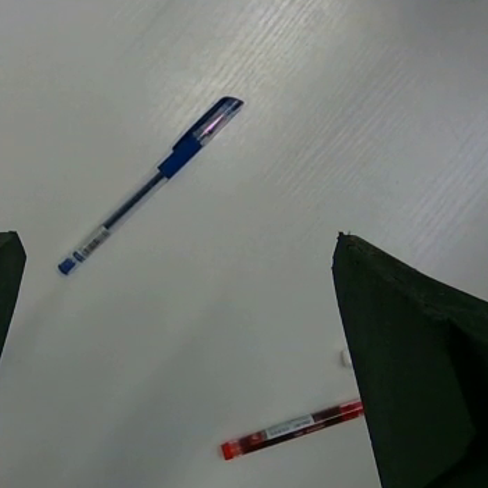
Please indicate whether the blue pen at (150, 184) is to the right or left of the gripper jaws in the image.
Answer: Left.
Does the red pen at (292, 430) need to move down or up in the image so that it reaches the blue pen at (150, 184)?
Answer: Up.
What lateral direction should the gripper take to retreat from the red pen at (292, 430)?
Answer: Left.
fingertips past the blue pen at (150, 184) after moving the gripper 10 centimetres forward? Yes or no?
Answer: No.
